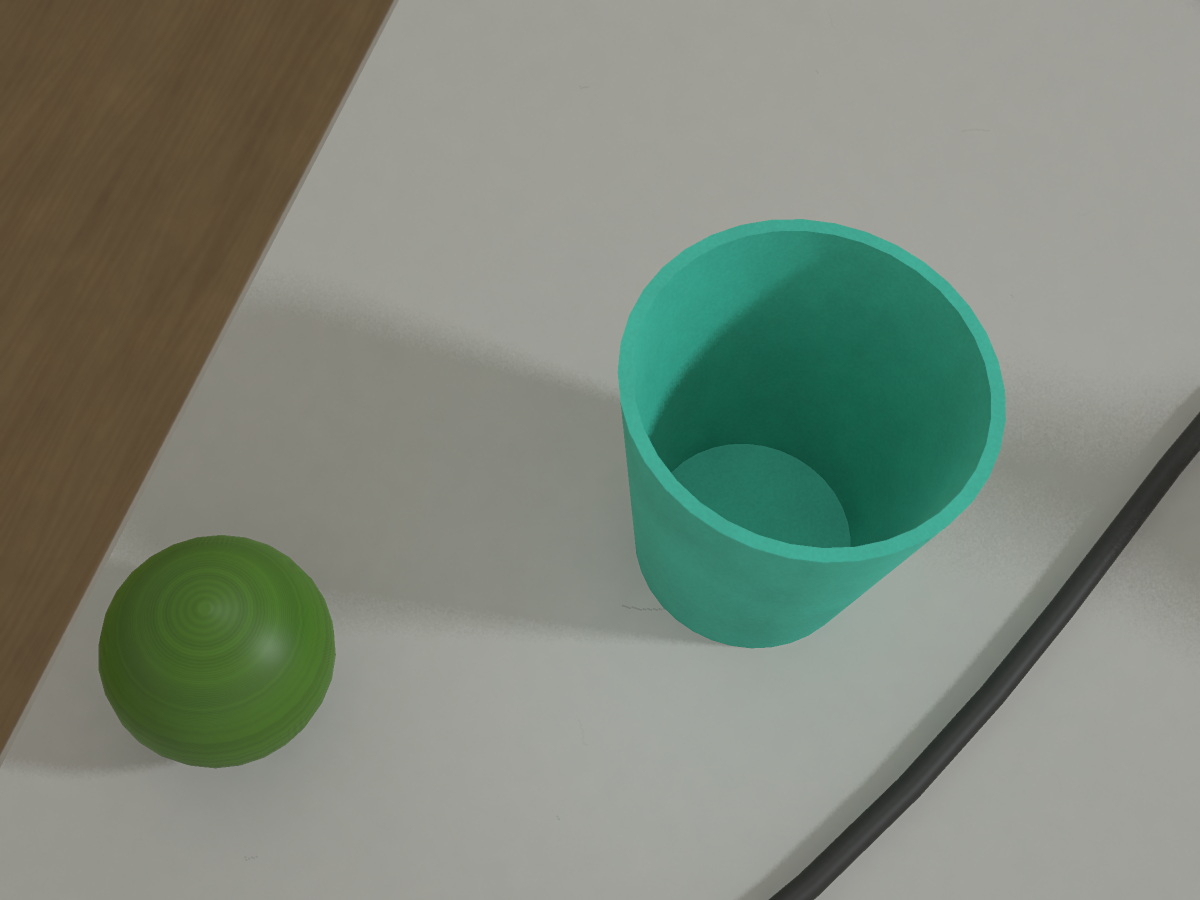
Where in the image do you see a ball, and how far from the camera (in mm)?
(216,651), 330 mm

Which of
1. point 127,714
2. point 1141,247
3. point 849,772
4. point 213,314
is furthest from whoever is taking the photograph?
point 213,314

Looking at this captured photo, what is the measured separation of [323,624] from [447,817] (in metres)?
0.054

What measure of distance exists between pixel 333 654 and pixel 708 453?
11.0 cm

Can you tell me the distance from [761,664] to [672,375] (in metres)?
0.073

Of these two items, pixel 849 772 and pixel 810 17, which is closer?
pixel 849 772

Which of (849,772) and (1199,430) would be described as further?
(1199,430)

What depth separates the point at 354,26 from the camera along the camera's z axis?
5.331 feet

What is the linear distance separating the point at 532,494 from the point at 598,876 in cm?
9.4

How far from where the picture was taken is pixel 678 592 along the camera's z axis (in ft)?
1.219

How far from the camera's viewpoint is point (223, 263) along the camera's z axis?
58.60 inches

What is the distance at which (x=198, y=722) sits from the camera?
0.332 metres

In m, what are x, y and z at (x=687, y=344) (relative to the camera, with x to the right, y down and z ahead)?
(0.019, -0.023, 0.368)

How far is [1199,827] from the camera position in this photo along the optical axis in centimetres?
38.1

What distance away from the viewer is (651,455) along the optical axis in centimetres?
32.2

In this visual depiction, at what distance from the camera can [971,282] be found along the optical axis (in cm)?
44.5

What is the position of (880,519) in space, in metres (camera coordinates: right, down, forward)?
(0.065, 0.016, 0.384)

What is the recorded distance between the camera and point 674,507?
0.324 meters
